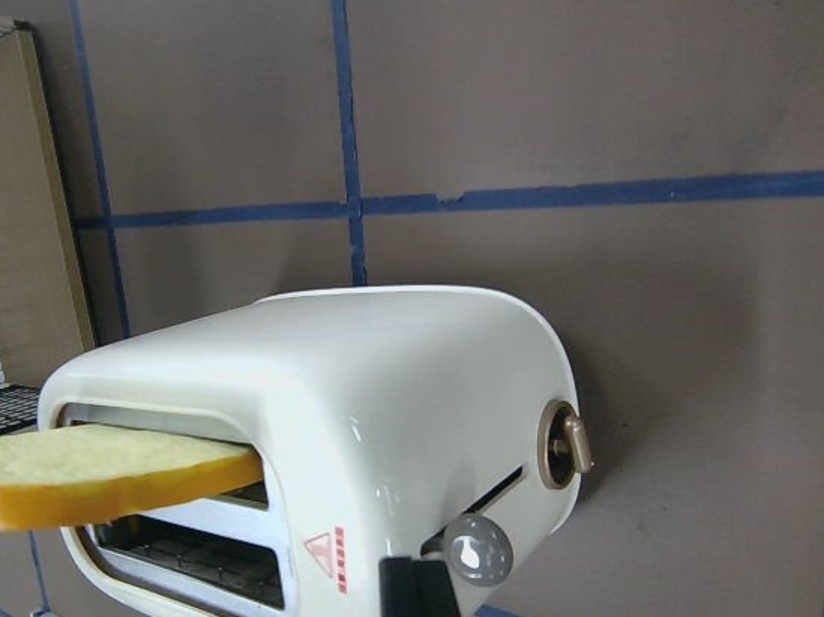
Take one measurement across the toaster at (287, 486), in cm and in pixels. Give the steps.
Actual span ≈ 25.6 cm
Edge pixels: (69, 551), (575, 402)
Apparent span = sqrt((575 - 69)^2 + (551 - 402)^2) = 527 px
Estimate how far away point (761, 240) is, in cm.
27.9
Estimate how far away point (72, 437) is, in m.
0.28
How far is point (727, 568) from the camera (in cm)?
31.9
